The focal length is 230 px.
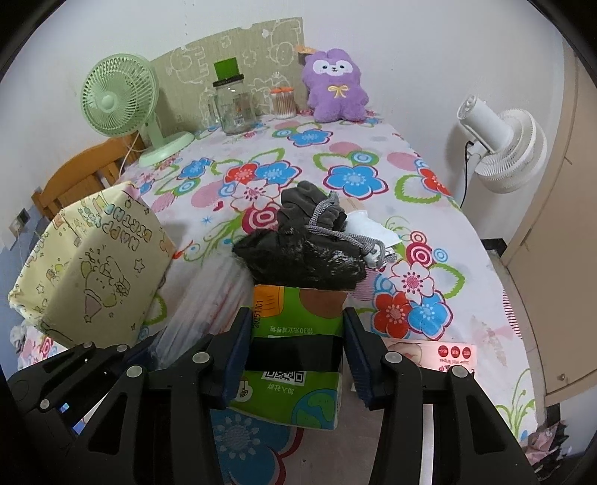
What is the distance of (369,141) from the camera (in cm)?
35.0

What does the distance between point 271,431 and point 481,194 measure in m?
1.074

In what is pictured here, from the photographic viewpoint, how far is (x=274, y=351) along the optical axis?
0.334 ft

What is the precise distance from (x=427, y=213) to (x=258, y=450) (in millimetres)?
264

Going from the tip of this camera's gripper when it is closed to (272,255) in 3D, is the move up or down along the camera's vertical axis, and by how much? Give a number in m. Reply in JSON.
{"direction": "up", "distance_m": 0.037}

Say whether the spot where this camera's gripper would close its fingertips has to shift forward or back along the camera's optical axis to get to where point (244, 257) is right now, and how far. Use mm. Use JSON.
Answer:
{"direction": "forward", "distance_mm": 36}

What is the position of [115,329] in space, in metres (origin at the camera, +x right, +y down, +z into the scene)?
(-0.149, 0.060, 0.138)

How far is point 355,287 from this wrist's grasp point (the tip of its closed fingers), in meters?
0.063

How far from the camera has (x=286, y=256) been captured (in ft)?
0.514

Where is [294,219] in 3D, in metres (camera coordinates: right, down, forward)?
(-0.001, -0.029, 0.184)

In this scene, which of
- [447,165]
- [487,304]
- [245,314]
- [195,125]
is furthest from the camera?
[447,165]

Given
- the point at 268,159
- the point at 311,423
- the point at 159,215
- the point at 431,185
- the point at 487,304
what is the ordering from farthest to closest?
the point at 268,159 > the point at 159,215 > the point at 431,185 > the point at 487,304 > the point at 311,423

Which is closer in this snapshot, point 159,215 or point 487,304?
point 487,304

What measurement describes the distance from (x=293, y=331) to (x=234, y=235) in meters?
0.156

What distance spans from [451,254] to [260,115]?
0.589 metres

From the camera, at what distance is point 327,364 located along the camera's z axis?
96 millimetres

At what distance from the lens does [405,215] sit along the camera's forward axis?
8.73 inches

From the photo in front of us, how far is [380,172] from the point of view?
0.279 metres

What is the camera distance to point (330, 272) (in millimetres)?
155

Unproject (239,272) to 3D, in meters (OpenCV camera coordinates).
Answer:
(-0.042, 0.013, 0.168)

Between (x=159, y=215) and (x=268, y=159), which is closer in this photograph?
(x=159, y=215)

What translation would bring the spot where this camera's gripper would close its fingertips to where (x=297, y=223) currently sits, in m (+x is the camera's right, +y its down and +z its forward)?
(0.000, -0.062, 0.048)

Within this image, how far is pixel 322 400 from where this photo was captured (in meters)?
0.086

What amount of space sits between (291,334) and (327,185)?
0.686ft

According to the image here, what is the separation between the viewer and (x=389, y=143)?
339mm

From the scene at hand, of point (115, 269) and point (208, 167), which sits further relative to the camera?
point (208, 167)

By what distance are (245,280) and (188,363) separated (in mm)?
100
